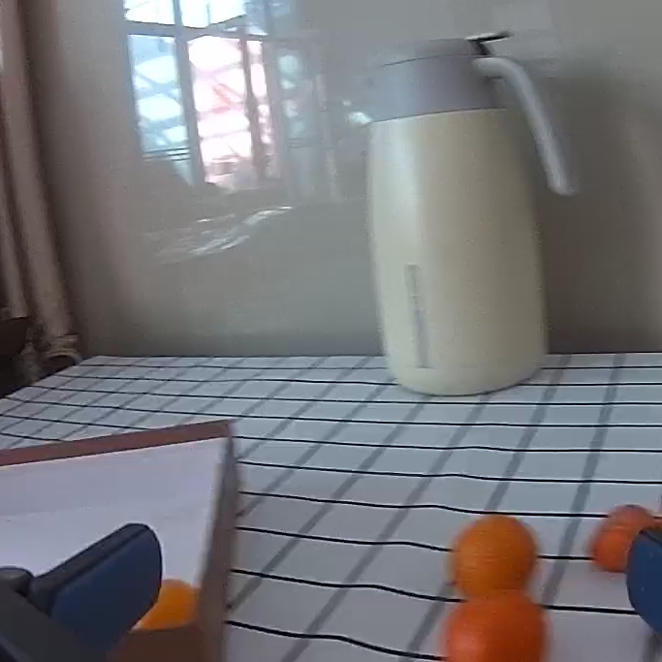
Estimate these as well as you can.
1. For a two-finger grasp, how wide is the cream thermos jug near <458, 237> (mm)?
around 133mm
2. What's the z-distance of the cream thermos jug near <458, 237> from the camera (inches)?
around 21.0in
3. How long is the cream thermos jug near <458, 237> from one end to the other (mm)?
around 274mm
